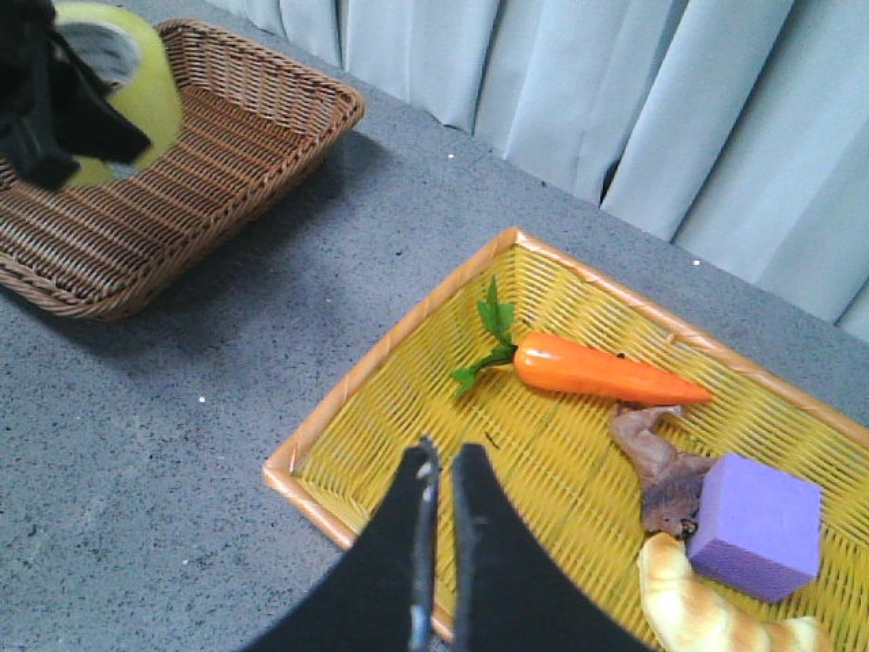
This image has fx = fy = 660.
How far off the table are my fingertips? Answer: around 0.313 m
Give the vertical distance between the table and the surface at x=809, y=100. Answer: around 0.170 m
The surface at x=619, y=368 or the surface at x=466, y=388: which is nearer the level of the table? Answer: the surface at x=466, y=388
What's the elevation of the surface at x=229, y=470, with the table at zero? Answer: around 0.000 m
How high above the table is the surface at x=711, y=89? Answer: around 0.159 m
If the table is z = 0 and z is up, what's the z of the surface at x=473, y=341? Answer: around 0.020 m
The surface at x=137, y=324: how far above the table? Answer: around 0.000 m
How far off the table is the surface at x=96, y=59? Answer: around 0.175 m
